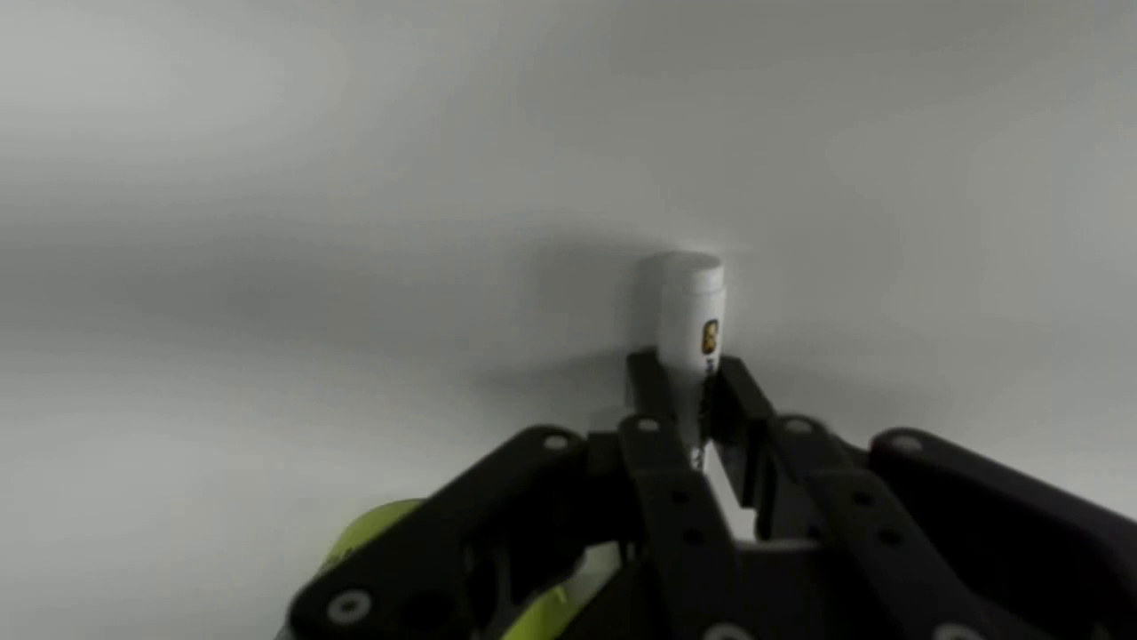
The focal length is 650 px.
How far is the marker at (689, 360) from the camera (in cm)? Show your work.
True size ~ 1.5 cm
Edge pixels: (658, 358), (718, 363)
Apparent size = sqrt((718 - 658)**2 + (363 - 358)**2) = 60 px
Depth = focal length * true size / apparent size = 650 * 1.5 / 60 = 16.2 cm
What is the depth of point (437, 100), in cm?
15.0
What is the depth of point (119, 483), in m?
0.219
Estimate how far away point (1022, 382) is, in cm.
16.7
